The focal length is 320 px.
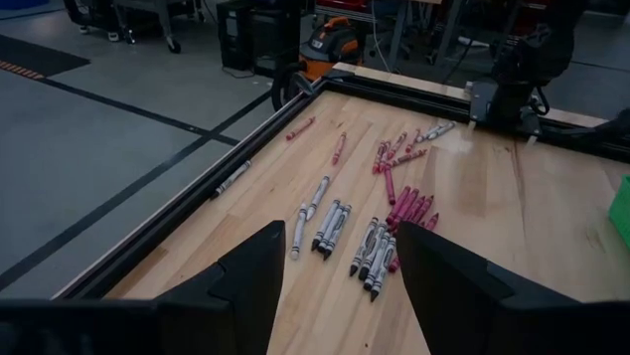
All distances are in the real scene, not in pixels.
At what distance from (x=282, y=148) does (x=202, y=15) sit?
420.0 cm

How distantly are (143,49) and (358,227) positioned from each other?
3729mm

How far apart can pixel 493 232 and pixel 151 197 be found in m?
1.60

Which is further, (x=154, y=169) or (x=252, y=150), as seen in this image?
(x=154, y=169)

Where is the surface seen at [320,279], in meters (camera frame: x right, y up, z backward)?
(0.006, -0.106, -0.333)

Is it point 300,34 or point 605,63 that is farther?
point 605,63

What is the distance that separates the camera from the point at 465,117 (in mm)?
623

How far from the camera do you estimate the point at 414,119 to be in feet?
2.06

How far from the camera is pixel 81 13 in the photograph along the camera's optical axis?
352.5 centimetres

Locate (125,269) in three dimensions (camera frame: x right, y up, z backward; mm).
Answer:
(-189, -92, -320)

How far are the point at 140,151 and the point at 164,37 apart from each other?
2.36 meters

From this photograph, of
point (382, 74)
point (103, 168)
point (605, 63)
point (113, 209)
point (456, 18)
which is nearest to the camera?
point (382, 74)

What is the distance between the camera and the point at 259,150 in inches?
20.18

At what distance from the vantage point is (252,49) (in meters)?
2.91

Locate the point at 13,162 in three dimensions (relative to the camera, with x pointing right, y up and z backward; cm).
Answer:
(-166.2, 8.2, -177.5)

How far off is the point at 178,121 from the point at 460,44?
300.3 cm

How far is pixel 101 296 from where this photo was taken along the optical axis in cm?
29.9

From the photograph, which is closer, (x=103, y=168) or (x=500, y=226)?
(x=500, y=226)

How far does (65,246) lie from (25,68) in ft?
7.67

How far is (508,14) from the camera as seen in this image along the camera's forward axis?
3.27 metres

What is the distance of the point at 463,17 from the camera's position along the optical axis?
3381mm

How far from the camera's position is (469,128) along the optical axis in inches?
24.14

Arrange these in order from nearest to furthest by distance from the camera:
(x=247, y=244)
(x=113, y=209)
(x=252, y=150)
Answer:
(x=247, y=244)
(x=252, y=150)
(x=113, y=209)
